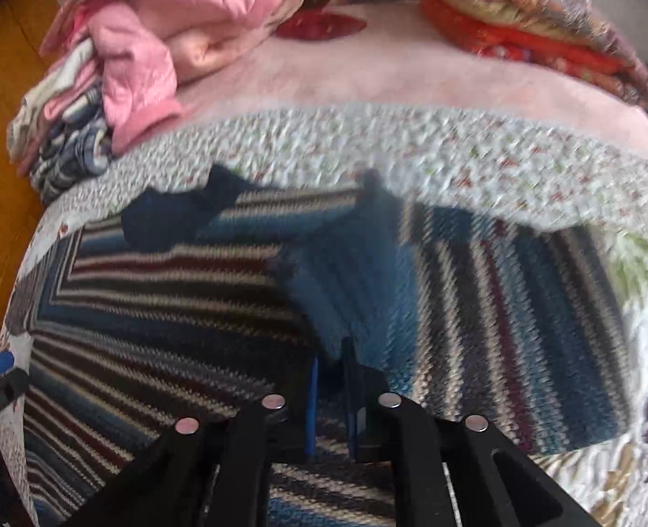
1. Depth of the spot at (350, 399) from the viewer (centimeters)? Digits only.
7.4
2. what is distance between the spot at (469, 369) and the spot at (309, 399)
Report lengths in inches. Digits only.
4.5
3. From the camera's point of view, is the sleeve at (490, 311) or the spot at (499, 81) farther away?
spot at (499, 81)
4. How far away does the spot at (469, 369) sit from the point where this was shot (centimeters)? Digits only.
14.2
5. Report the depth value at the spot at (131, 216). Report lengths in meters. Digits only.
0.286
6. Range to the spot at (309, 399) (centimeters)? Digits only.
7.6
